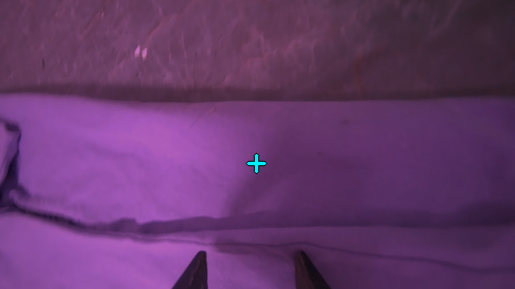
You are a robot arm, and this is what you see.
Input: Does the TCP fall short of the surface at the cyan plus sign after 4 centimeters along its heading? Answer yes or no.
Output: no
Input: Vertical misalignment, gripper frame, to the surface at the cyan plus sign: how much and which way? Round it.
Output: The vertical component of the surface at the cyan plus sign's offset from the gripper axis, in the wrist image, is 3 centimeters up.
